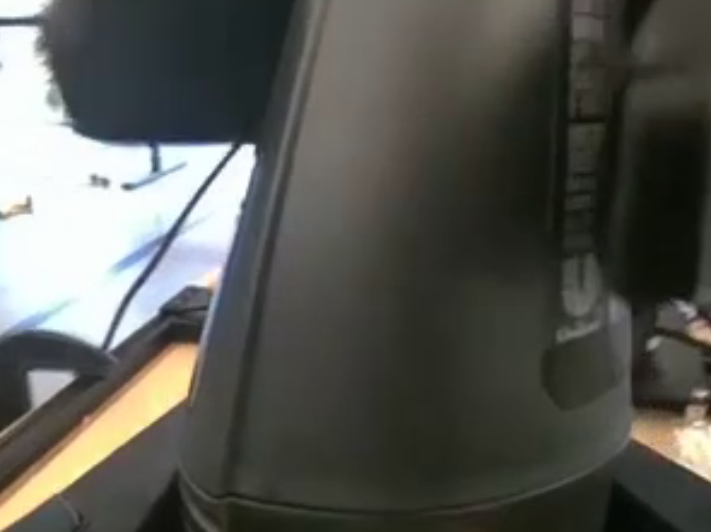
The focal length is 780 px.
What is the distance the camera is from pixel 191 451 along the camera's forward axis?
71 millimetres

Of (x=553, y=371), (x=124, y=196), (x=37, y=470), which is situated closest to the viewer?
(x=553, y=371)

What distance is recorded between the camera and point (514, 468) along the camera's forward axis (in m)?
0.066

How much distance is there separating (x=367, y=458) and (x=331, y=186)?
0.023 metres

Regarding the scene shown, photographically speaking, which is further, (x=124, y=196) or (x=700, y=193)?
(x=124, y=196)

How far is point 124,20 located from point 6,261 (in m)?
3.682

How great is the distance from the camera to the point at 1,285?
3124mm

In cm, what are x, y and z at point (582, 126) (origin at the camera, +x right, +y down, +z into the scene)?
(1.8, -1.1, 6.6)

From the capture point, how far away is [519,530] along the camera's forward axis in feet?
0.219

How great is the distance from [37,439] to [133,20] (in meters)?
0.497

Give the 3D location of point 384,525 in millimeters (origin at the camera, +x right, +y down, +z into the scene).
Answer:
(2, 22, 64)

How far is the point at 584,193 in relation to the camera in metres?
0.067

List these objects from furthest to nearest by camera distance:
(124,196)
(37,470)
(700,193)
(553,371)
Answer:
1. (124,196)
2. (37,470)
3. (553,371)
4. (700,193)

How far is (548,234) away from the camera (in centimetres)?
6.5

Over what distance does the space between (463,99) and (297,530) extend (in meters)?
0.038

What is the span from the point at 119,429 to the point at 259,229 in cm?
50.4

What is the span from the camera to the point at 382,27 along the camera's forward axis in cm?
6.1

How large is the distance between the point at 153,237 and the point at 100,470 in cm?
378.8

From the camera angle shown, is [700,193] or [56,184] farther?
[56,184]

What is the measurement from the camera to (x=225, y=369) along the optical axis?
68mm

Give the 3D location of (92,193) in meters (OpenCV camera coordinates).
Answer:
(-1.515, -0.414, 4.417)

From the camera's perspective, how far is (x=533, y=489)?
6.7 centimetres

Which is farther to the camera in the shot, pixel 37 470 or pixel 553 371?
pixel 37 470
